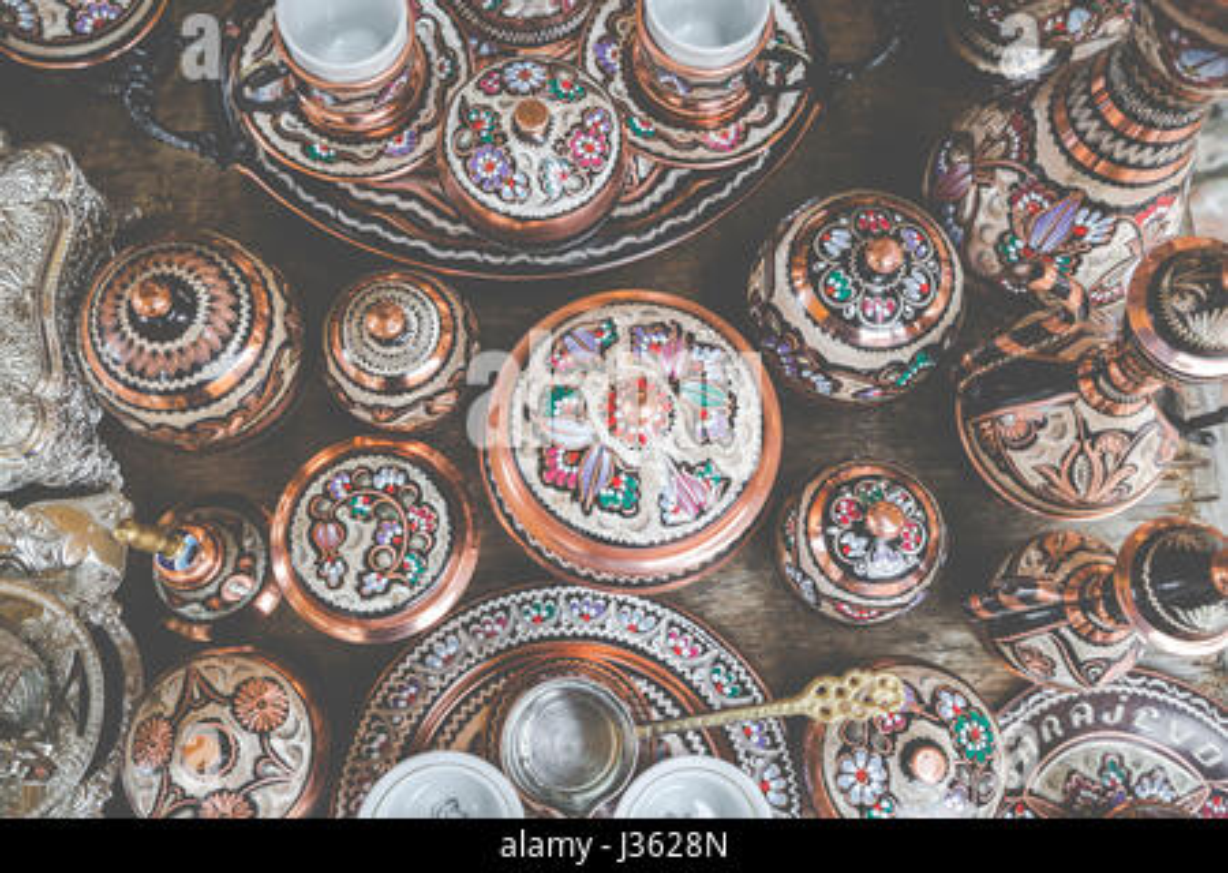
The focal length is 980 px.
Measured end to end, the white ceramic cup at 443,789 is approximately 5.8 centimetres.
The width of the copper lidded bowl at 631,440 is 12.9 centimetres.
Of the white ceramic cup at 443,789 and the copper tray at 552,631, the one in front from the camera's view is the white ceramic cup.
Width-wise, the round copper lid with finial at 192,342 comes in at 9.6 centimetres.
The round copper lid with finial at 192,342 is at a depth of 40.8 centimetres.
